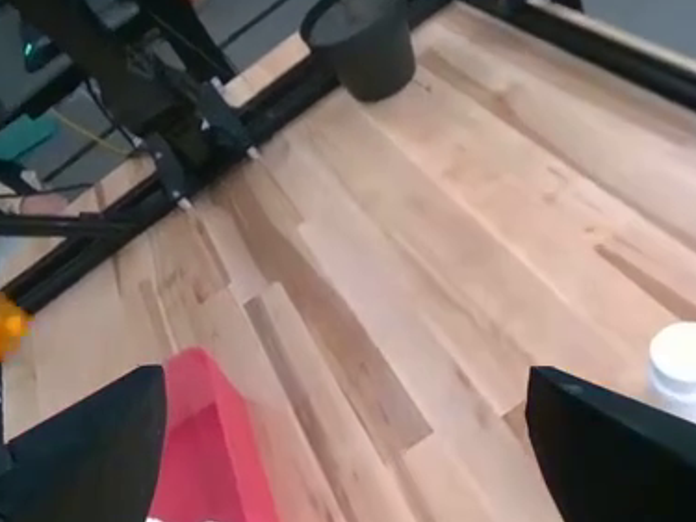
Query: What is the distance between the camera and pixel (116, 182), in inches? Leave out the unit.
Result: 34.0
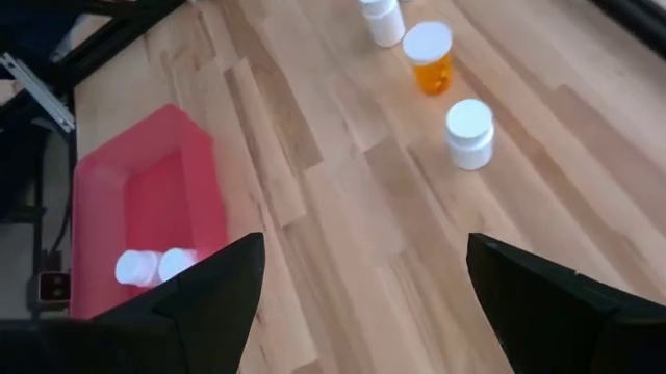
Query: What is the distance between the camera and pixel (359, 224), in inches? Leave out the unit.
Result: 14.0
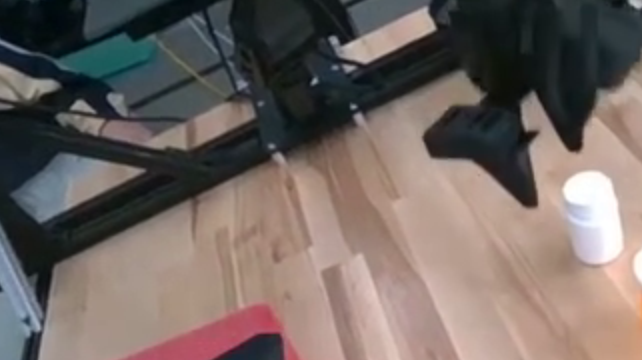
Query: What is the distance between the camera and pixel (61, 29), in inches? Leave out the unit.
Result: 139.4
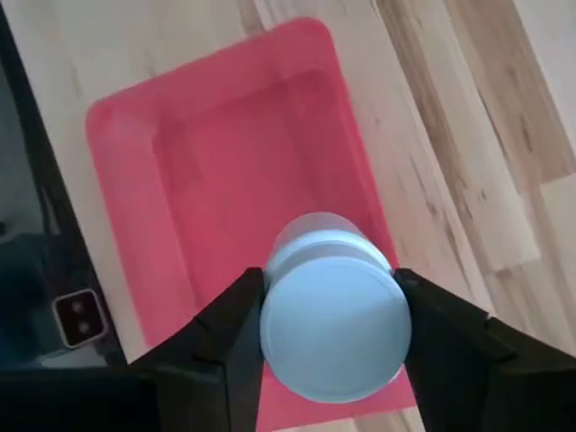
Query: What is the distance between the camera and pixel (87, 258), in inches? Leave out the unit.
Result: 14.4
